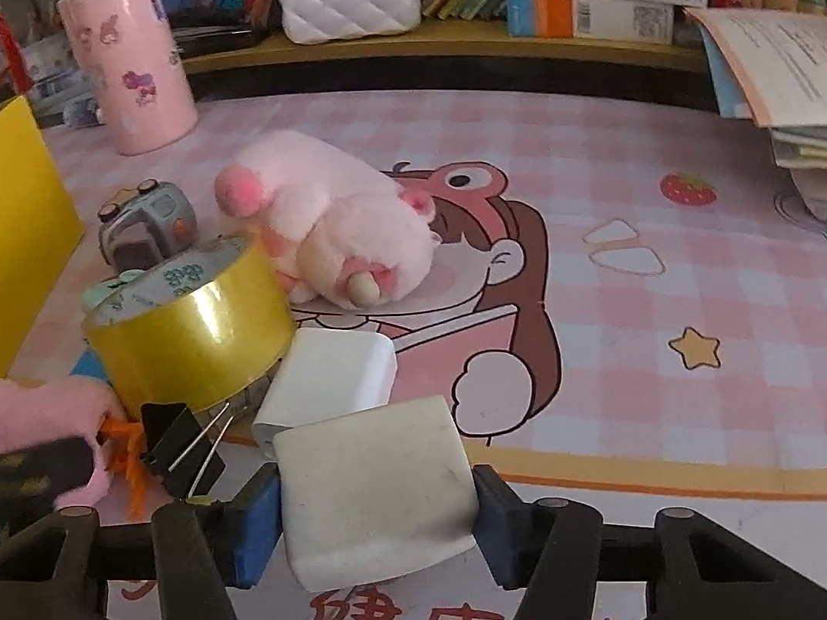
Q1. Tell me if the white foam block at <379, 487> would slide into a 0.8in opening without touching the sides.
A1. No.

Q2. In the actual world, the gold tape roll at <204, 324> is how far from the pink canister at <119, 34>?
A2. ~13.4in.

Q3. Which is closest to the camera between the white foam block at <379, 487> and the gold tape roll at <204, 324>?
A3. The white foam block.

